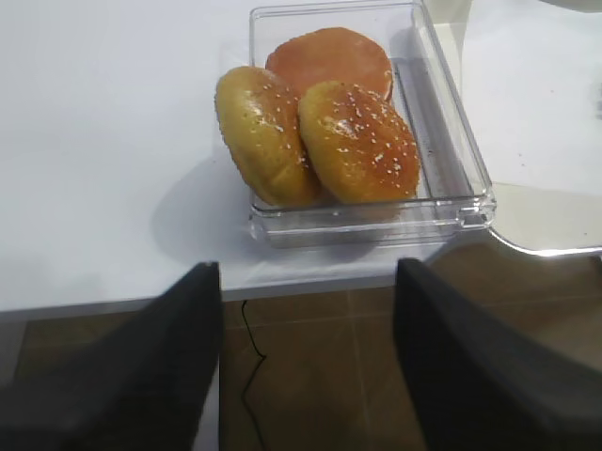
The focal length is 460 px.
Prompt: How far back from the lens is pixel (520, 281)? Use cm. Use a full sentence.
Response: From where the picture was taken, pixel (520, 281) is about 109.2 centimetres away.

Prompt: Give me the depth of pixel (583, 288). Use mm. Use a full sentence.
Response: Pixel (583, 288) sits 1082 millimetres from the camera.

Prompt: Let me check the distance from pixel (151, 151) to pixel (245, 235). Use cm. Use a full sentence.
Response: The Euclidean distance from pixel (151, 151) to pixel (245, 235) measures 10.7 centimetres.

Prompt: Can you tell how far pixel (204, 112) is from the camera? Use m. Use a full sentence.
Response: Seen from the camera, pixel (204, 112) lies at a depth of 0.364 metres.

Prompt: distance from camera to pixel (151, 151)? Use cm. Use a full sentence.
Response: Pixel (151, 151) appears at a camera distance of 34.0 centimetres.

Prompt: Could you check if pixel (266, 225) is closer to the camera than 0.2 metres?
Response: No.

